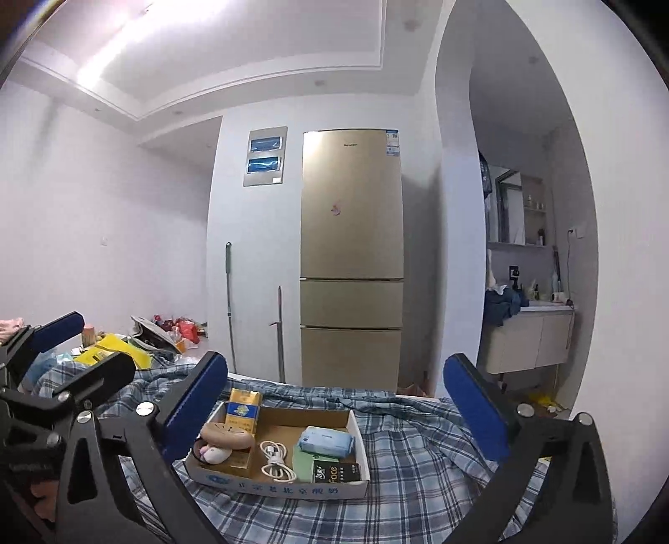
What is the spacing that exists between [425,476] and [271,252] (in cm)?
176.3

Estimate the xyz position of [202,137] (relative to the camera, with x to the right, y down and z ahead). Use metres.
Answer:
(-1.444, -1.574, 2.257)

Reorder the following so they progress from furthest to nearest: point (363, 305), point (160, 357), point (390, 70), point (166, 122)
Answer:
point (166, 122), point (390, 70), point (363, 305), point (160, 357)

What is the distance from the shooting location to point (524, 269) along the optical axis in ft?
5.265

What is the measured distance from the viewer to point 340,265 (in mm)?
1297

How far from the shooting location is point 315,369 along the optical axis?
133.8 centimetres

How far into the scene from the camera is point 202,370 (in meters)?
0.091

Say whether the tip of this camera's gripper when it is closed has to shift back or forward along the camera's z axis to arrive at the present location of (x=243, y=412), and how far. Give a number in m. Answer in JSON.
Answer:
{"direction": "forward", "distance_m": 0.254}

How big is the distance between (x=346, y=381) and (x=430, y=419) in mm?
970

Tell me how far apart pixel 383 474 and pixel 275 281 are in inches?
65.88

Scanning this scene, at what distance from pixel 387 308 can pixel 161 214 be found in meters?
3.011

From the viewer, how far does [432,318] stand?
1.563m

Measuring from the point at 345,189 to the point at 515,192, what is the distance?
1.440 meters

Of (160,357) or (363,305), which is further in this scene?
(363,305)

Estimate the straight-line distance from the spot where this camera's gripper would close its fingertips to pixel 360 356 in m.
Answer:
1.241

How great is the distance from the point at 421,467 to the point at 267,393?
365mm

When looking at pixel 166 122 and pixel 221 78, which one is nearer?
pixel 221 78

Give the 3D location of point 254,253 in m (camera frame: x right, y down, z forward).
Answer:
(-0.603, -0.195, 1.880)

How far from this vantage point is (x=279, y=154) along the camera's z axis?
182.2 centimetres

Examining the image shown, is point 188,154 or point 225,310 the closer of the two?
point 225,310

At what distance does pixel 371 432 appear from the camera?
1.338 ft

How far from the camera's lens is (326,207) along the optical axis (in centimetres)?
129.0

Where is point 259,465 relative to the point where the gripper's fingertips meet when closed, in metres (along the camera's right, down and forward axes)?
(-0.112, 0.241, 0.168)

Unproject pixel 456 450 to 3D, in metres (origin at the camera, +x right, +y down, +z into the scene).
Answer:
(0.187, 0.260, 0.296)

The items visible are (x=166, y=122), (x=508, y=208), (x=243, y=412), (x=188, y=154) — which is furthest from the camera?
(x=188, y=154)

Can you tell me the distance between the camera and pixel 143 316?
8.154 ft

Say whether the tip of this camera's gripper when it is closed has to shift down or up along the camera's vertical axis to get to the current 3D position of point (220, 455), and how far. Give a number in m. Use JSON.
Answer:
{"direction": "down", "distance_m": 0.197}
